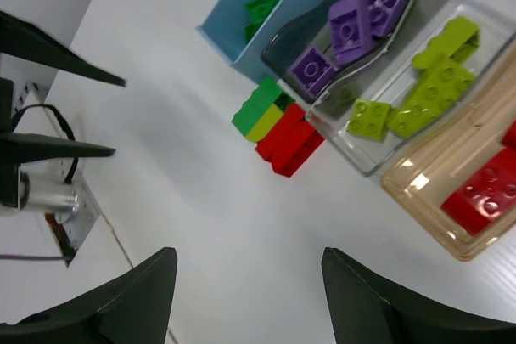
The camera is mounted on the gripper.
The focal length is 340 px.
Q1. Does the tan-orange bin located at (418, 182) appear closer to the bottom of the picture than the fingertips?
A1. no

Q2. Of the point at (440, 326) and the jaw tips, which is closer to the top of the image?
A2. the jaw tips

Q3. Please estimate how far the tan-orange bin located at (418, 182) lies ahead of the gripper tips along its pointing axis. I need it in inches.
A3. 5 in

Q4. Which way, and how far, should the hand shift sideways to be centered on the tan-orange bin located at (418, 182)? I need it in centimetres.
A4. 15 cm right

